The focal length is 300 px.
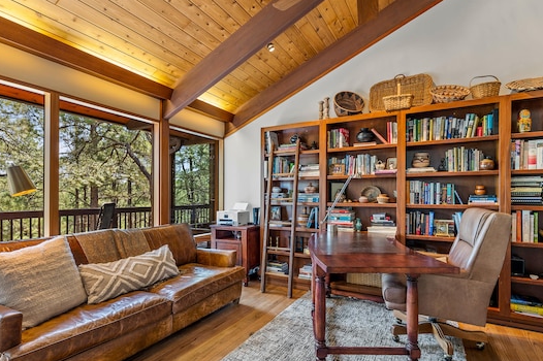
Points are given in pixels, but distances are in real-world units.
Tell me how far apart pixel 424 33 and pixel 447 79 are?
60cm

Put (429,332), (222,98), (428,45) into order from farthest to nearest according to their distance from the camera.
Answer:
1. (222,98)
2. (428,45)
3. (429,332)

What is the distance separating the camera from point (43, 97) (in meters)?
2.73

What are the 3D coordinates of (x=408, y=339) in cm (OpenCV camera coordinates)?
(94, 111, 209)

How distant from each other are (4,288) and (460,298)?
2939 millimetres

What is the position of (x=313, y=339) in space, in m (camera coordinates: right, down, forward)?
(0.33, 1.27, 2.35)

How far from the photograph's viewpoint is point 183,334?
7.92 ft

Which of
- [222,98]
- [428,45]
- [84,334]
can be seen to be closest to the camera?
[84,334]

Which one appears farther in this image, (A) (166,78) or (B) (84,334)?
(A) (166,78)

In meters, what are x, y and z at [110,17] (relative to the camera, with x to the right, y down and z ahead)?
(-1.40, -1.42, 2.59)

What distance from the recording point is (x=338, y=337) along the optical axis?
239 cm

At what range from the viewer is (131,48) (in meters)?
3.01

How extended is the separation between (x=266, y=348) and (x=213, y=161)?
3.19 meters

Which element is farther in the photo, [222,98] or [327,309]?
[222,98]

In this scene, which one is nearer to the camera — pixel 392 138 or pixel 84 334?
pixel 84 334

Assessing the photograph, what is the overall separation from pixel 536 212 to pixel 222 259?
299 cm

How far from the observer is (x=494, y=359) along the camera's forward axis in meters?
2.20

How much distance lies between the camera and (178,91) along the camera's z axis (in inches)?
143

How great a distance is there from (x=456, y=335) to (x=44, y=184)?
12.0ft

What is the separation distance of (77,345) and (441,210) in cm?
348

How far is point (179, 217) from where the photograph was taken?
4485mm

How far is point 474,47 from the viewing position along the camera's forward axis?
10.9ft

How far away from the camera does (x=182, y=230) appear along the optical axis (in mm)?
3365
